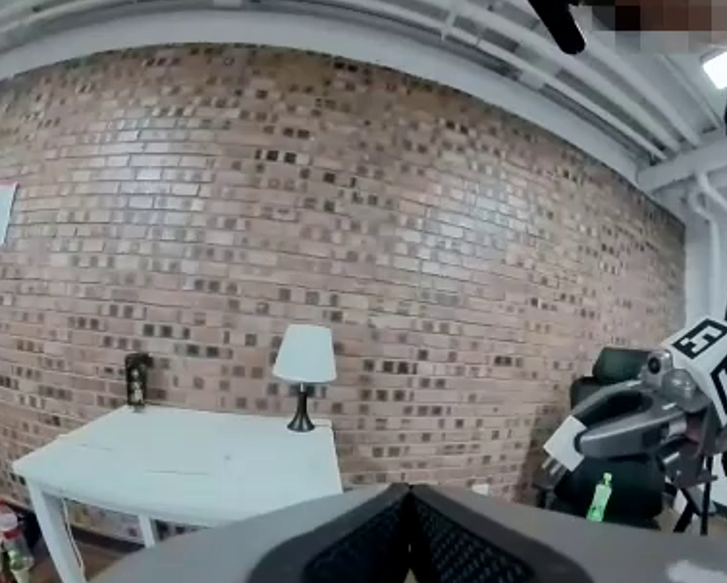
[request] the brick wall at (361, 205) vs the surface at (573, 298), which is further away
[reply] the surface at (573, 298)
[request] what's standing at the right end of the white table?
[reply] a lamp with a pale shade
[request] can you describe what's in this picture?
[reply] a wide, curved view of a room with a brick wall, a white table with a lamp and a small dark object on it, a black chair with a green bottle on it, and robot grippers in view.
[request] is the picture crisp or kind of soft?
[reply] kind of soft and a bit blurry
